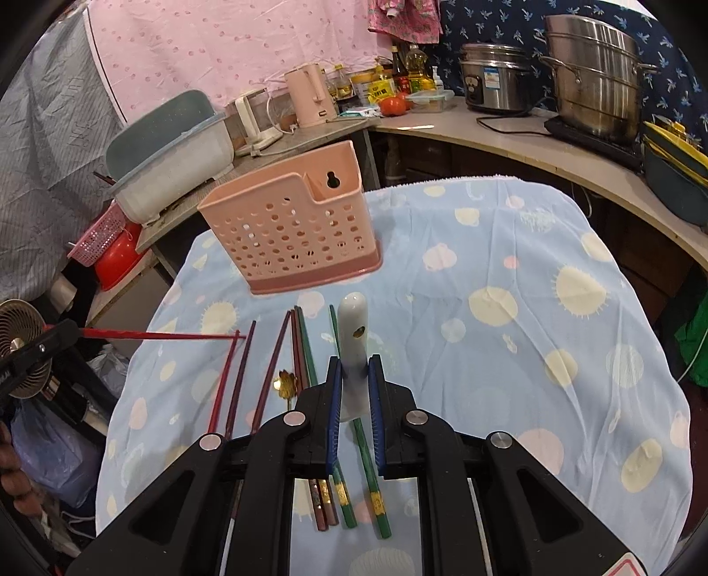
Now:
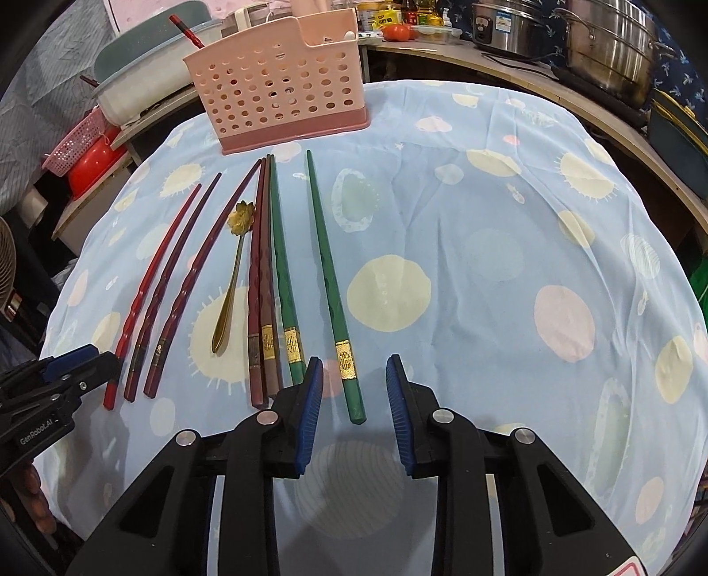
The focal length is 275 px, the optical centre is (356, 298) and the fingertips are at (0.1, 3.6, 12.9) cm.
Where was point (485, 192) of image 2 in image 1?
[484, 346]
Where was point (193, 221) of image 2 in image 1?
[242, 373]
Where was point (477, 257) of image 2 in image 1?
[473, 414]
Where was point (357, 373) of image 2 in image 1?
[385, 510]
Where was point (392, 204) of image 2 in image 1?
[406, 371]
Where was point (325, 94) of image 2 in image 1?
[338, 244]
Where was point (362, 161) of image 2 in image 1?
[379, 319]
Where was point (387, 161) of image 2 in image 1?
[401, 319]
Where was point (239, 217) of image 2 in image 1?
[284, 386]
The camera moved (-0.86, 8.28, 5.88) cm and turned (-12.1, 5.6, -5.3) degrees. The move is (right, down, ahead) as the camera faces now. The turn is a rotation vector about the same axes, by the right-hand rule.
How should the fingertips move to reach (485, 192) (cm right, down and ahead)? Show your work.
In image 1: (484, 346)
Lens distortion: too large to triangulate
Depth ≈ 17.9 cm
Right of the camera ≈ 9.7 cm
Down from the camera ≈ -7.9 cm
Offset = (right, down, depth) - fingertips = (9.7, -7.9, 17.9) - (0.1, 3.6, 12.9) = (9.6, -11.5, 5.0) cm
Is that point where the fingertips would close? no
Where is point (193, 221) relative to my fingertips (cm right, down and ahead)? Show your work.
In image 1: (242, 373)
Lens distortion: too large to triangulate
Depth ≈ 21.1 cm
Right of the camera ≈ -14.7 cm
Down from the camera ≈ -7.0 cm
Offset = (right, down, depth) - fingertips = (-14.7, -7.0, 21.1) - (0.1, 3.6, 12.9) = (-14.8, -10.6, 8.2) cm
Is that point where the fingertips would close? no
